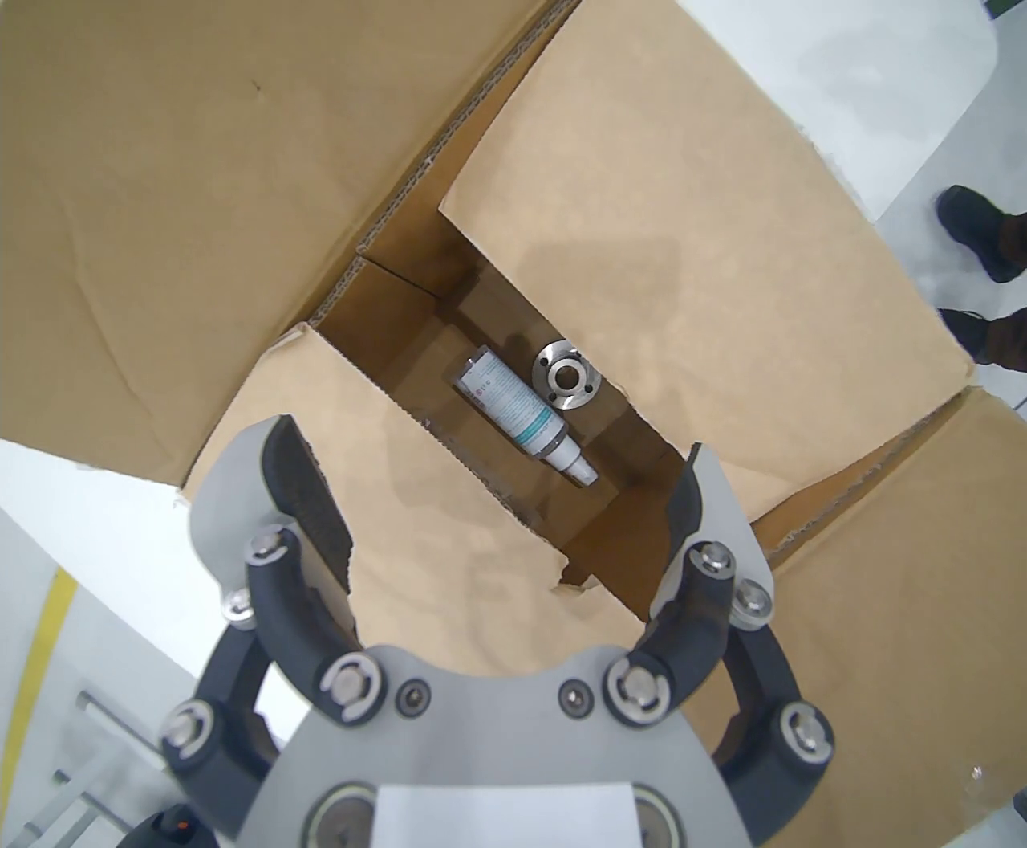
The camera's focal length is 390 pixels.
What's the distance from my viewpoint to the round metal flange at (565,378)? approximately 0.325 meters
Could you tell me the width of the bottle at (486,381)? approximately 0.039 meters
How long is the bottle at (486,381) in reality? approximately 0.149 meters
